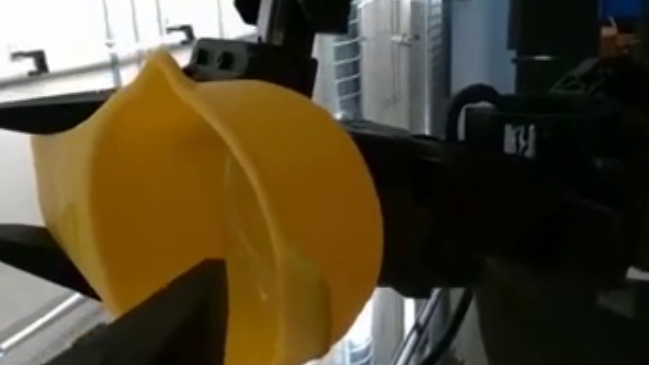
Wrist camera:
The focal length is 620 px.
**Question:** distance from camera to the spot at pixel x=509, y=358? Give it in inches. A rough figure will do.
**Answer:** 4 in

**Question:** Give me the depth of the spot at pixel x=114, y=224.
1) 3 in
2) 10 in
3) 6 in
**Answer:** 3)

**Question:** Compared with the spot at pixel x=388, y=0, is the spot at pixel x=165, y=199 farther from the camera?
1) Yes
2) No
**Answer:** 2)

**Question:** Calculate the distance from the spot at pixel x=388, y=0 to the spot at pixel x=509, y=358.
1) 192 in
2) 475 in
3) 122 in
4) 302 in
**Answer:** 1)

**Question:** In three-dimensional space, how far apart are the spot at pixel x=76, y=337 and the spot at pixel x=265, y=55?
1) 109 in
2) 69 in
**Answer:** 1)

